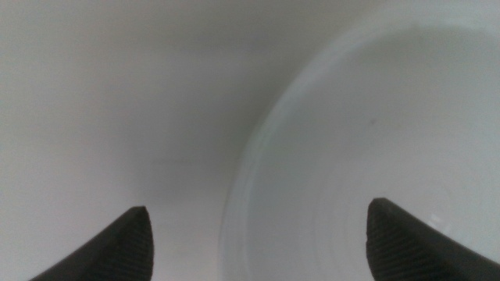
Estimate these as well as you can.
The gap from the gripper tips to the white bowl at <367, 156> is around 6.1 centimetres.
